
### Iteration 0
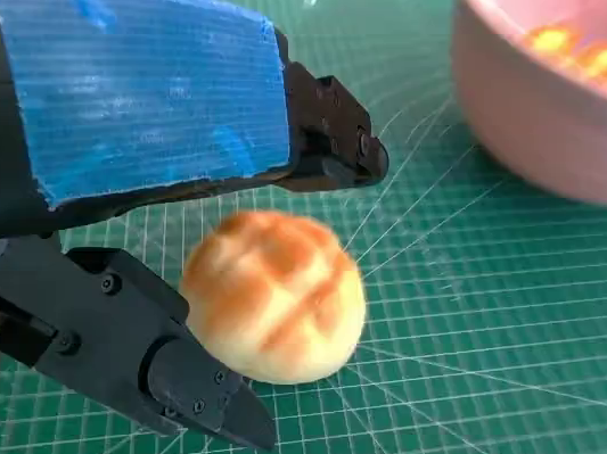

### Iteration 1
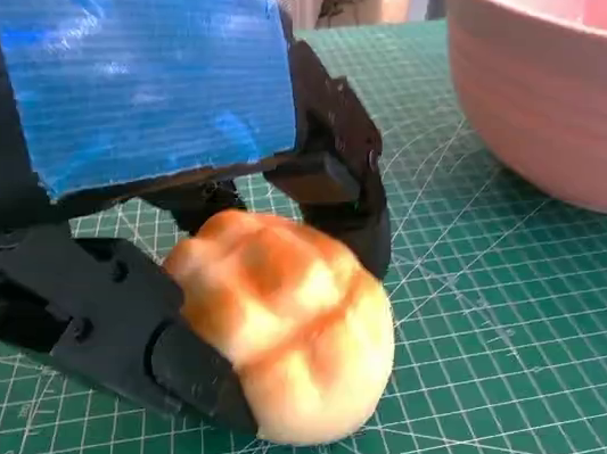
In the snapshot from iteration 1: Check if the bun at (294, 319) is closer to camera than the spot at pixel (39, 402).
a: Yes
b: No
a

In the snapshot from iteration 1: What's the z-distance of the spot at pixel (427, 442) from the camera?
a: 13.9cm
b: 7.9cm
a

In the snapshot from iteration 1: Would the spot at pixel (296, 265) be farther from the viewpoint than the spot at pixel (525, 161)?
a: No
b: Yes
a

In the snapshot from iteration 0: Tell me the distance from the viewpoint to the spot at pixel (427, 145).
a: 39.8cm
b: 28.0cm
b

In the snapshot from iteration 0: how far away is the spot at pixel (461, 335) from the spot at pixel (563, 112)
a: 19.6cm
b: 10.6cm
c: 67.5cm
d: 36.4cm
b

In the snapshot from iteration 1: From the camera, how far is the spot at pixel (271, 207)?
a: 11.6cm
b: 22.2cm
b

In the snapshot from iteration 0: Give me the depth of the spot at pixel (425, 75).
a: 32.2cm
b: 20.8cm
a

